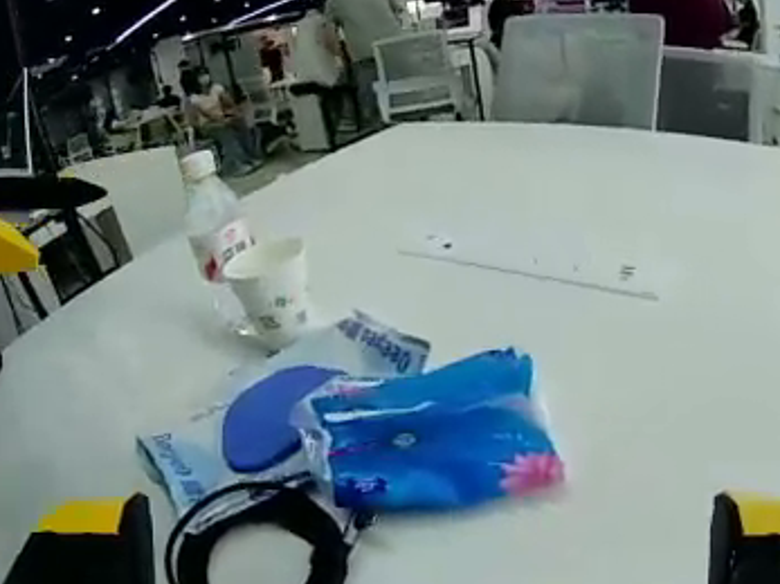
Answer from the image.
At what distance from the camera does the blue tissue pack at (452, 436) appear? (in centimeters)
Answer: 27.0
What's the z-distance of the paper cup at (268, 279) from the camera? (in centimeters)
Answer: 38.7
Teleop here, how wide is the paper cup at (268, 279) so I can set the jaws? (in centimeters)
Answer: 6.4
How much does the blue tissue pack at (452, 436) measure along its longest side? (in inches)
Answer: 5.6
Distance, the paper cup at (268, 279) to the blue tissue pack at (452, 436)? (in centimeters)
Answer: 20.9
